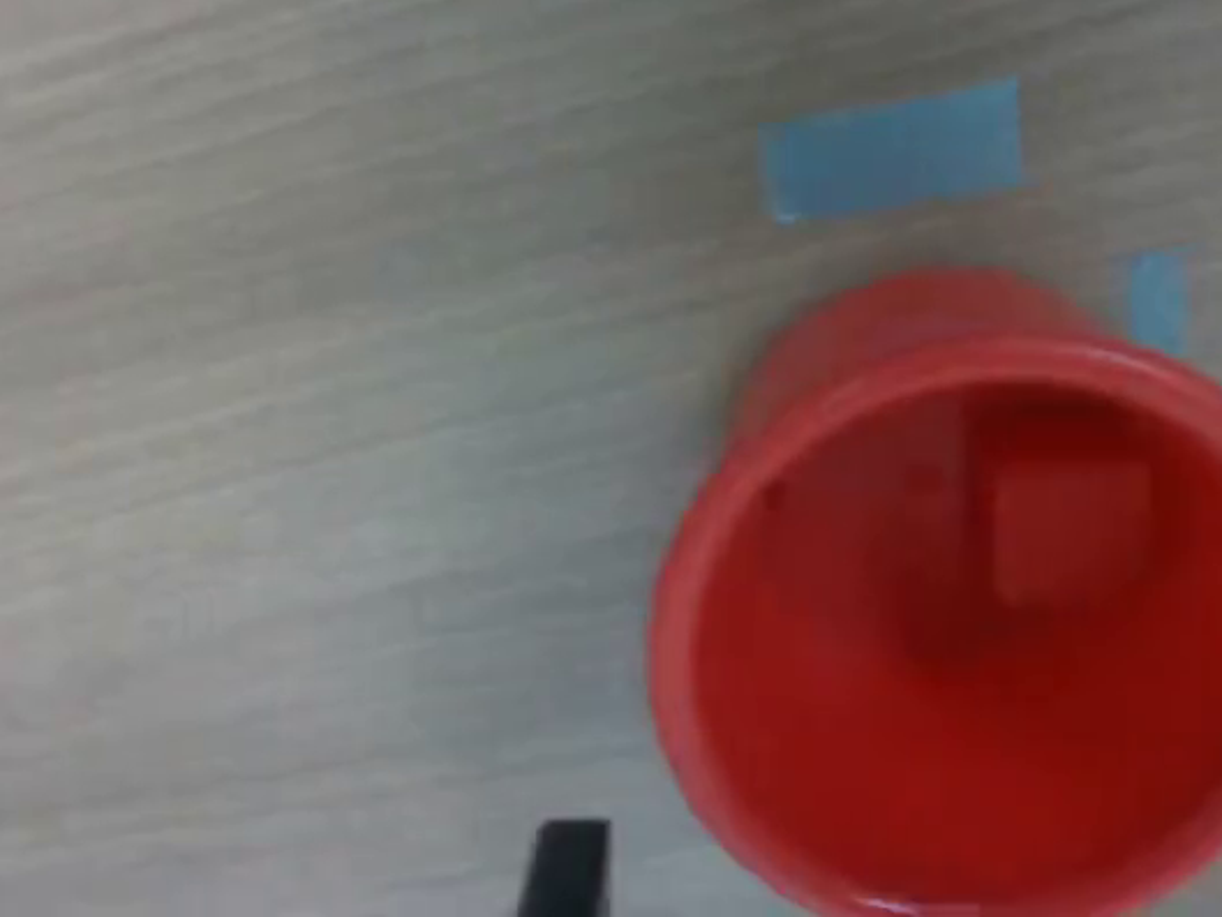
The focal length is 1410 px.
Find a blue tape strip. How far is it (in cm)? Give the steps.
Position in the image: (876, 155)
Edges: (764, 178), (1017, 132)
Apparent span = sqrt((1017 - 764)**2 + (178 - 132)**2) = 257 px
Actual span ~ 4.4 cm
Depth = focal length * actual span / apparent span = 1410 * 4.4 / 257 = 24.1 cm
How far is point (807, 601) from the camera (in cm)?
27.1
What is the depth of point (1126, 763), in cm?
22.6
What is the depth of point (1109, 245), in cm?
25.2
